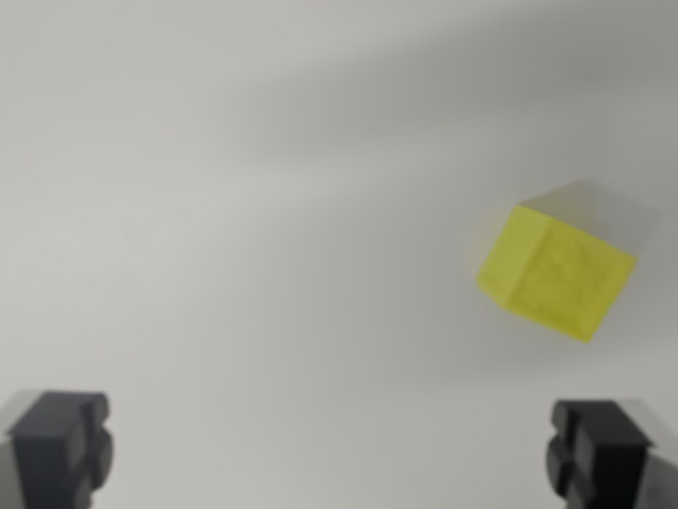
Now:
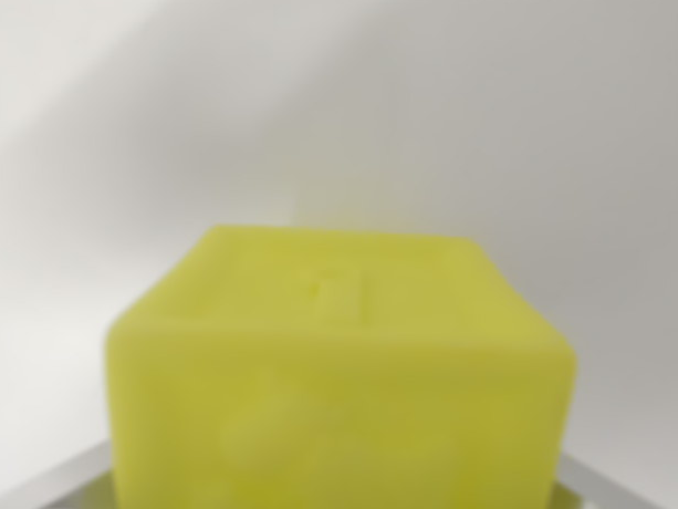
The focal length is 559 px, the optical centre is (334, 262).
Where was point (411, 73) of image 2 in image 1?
[602, 179]
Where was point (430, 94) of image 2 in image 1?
[605, 189]
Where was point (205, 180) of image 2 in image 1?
[513, 186]
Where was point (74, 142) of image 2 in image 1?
[476, 154]
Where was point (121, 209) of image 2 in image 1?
[478, 184]
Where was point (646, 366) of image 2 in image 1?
[633, 322]
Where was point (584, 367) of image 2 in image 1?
[611, 313]
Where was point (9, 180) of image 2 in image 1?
[445, 157]
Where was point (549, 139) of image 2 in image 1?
[636, 221]
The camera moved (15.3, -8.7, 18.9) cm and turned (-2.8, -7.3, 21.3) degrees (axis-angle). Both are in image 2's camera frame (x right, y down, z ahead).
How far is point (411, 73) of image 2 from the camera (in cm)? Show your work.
Match in image 1: (602, 179)
Lens distortion: small
With the camera's turn undone = (602, 179) rotated by (2.8, 7.3, -21.3) degrees = (639, 31)
Disparity in x = 639 - 411 = 228 px
Pixels from centre = 639 - 334 = 305 px
Depth = (focal length * move right - pixels from centre * move ahead) / disparity = (559 * 15.3 - 305 * 18.9) / 228 = (8552.7 - 5764.5) / 228 = 2788.2 / 228 = 12.2 cm
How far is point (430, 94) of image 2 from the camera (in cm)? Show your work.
Match in image 1: (605, 189)
Lens distortion: small
With the camera's turn undone = (605, 189) rotated by (2.8, 7.3, -21.3) degrees = (646, 40)
Disparity in x = 646 - 430 = 216 px
Pixels from centre = 646 - 334 = 312 px
Depth = (focal length * move right - pixels from centre * move ahead) / disparity = (559 * 15.3 - 312 * 18.9) / 216 = (8552.7 - 5896.8) / 216 = 2655.9 / 216 = 12.3 cm
